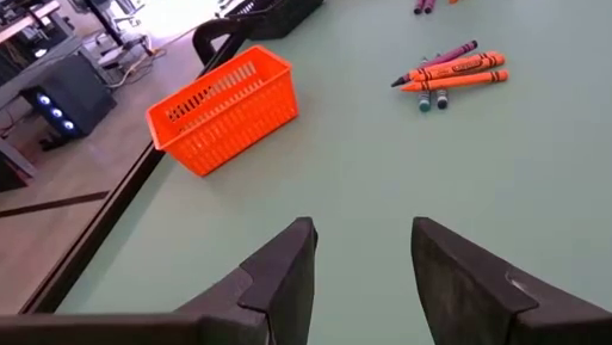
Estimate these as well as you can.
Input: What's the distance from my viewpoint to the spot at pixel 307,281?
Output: Its depth is about 8.8 centimetres.
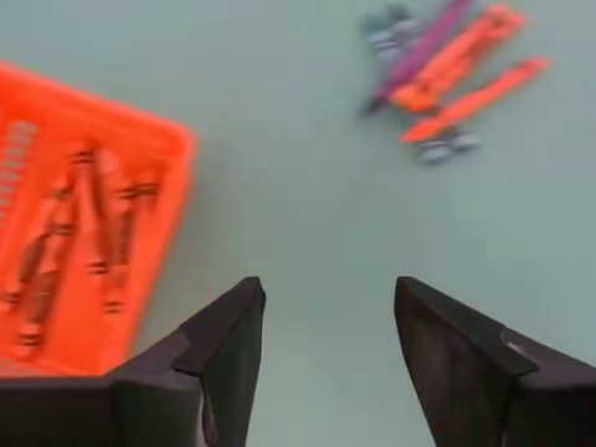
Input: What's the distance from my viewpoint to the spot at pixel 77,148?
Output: Its depth is about 22.8 centimetres.
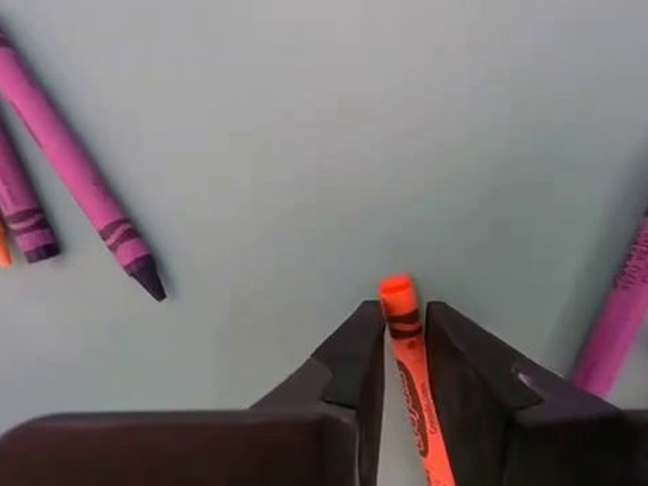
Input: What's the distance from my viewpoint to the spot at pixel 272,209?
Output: Its depth is about 11.0 centimetres.
